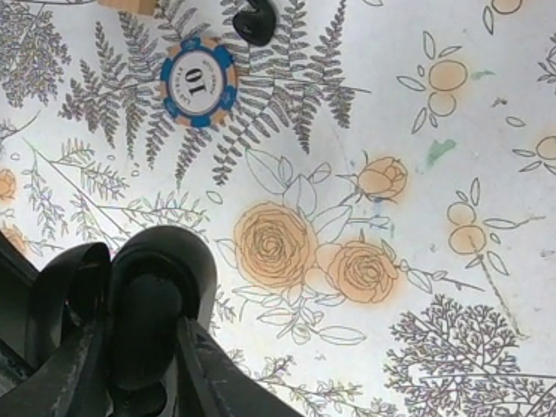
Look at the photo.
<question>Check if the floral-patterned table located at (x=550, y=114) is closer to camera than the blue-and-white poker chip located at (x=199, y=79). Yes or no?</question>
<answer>Yes.</answer>
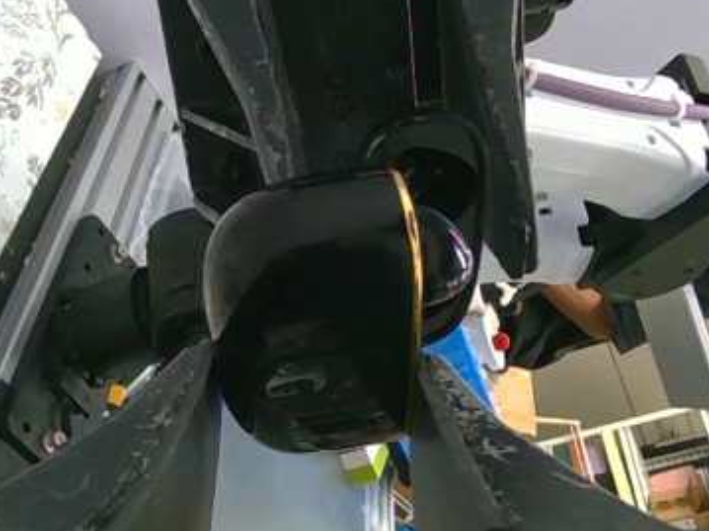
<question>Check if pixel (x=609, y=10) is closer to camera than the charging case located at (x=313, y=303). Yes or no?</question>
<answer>No.</answer>
